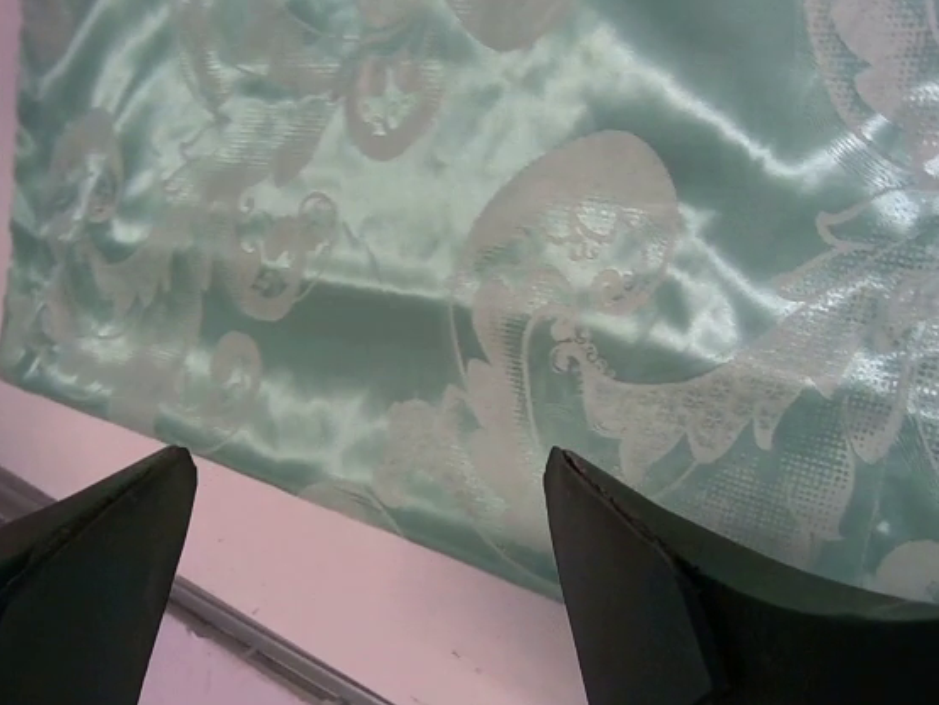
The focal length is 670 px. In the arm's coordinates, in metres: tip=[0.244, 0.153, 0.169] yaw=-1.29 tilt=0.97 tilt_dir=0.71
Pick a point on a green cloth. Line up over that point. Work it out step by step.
Green cloth: at (372, 236)
Spot straight below the gripper: (571, 414)
Error right in the picture ≈ -0.099 m
Error up in the picture ≈ 0.083 m
Picture right, in the arm's axes = (cos(yaw), sin(yaw)) = (cos(-1.29), sin(-1.29)) = (0.277, -0.961)
Picture up, in the arm's axes = (-sin(yaw), cos(yaw)) = (0.961, 0.277)
Move = error right × picture right + error up × picture up = -0.099 × (0.277, -0.961) + 0.083 × (0.961, 0.277) = (0.052, 0.118) m
Goal = tip + move = (0.244, 0.153) + (0.052, 0.118) = (0.296, 0.271) m
Distance to move = √(0.052² + 0.118²) = 0.129 m
Lined up before the move (within 0.02 m)? 0.129 ≥ 0.02, so no
